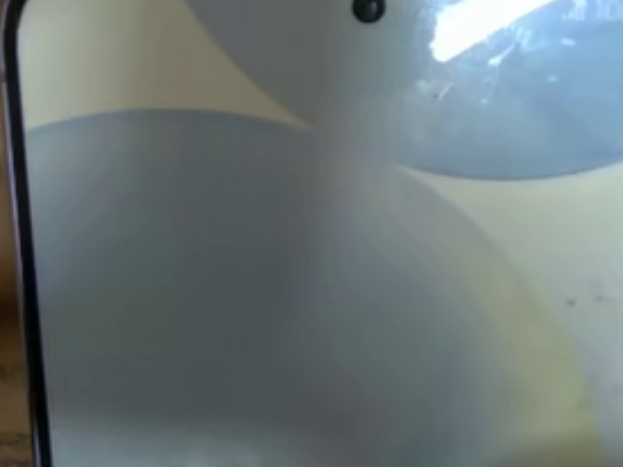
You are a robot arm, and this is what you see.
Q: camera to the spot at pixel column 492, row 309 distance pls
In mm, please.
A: 81 millimeters
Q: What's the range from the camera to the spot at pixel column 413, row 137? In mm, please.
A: 77 millimeters
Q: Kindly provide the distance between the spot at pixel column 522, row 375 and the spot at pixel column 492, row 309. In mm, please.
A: 9 millimeters
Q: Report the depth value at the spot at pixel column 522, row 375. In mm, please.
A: 83 millimeters
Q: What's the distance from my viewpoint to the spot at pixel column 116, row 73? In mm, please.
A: 75 millimeters
